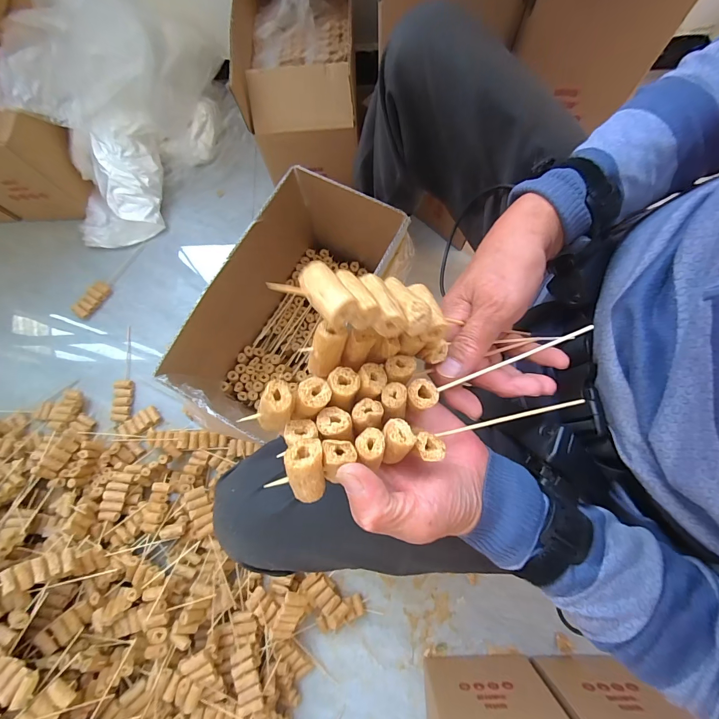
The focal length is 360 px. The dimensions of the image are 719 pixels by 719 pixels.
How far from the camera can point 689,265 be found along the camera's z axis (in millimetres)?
235

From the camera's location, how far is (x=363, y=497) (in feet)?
0.63

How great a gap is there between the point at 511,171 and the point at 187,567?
81.1 centimetres

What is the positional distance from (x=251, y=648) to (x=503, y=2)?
41.60 inches

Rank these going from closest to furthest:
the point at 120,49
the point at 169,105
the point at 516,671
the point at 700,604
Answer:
the point at 700,604 → the point at 516,671 → the point at 120,49 → the point at 169,105

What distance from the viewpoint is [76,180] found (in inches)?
32.12

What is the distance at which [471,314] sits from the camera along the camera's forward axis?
253 mm

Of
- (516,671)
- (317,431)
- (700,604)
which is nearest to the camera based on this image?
(317,431)

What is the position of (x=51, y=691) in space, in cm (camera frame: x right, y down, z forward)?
(-43.3, 46.7, 50.8)

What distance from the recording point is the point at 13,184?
781mm

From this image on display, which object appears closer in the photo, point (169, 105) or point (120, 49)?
point (120, 49)

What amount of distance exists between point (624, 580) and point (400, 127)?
476mm

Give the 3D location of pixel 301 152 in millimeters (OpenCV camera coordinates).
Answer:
(-114, -409, 713)

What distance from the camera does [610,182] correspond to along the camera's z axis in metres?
0.27

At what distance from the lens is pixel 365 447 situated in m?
0.20

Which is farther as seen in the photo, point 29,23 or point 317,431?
point 29,23

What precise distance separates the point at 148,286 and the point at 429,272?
0.68 metres

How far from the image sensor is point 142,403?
31.68 inches

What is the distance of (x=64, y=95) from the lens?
2.401 ft

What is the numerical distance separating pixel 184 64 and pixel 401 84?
2.302 feet

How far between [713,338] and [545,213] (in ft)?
0.41

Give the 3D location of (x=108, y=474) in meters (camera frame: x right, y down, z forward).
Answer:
(-0.518, 0.236, 0.745)

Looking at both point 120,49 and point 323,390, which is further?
point 120,49
